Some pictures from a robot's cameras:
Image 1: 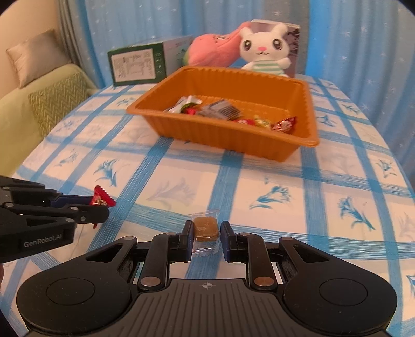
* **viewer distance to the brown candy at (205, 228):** 0.14 meters.
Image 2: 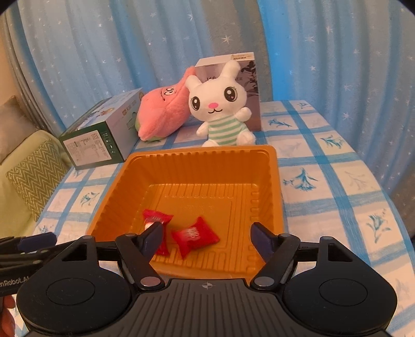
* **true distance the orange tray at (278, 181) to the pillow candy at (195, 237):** 0.14 meters.
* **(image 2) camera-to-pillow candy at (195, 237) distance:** 0.26 meters.
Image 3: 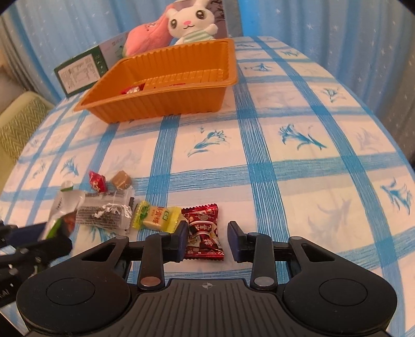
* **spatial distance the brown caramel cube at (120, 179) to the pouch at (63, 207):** 0.09 meters.
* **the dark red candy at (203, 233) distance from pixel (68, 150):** 0.32 meters.
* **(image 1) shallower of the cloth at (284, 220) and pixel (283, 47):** The cloth at (284, 220).
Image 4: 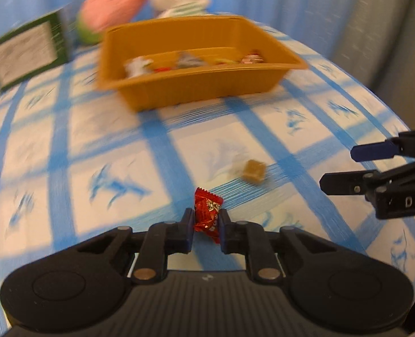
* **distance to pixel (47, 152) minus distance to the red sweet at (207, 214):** 0.05 meters.
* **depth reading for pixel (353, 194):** 0.14 meters.
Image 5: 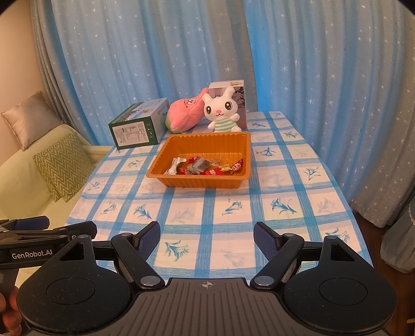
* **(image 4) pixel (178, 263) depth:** 0.16 meters.
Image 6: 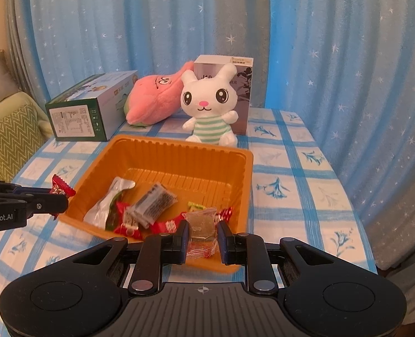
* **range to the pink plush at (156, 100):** 0.50 meters.
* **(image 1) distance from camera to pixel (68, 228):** 0.11 meters.
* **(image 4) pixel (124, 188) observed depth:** 0.19 meters.
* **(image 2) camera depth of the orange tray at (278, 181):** 0.25 meters.
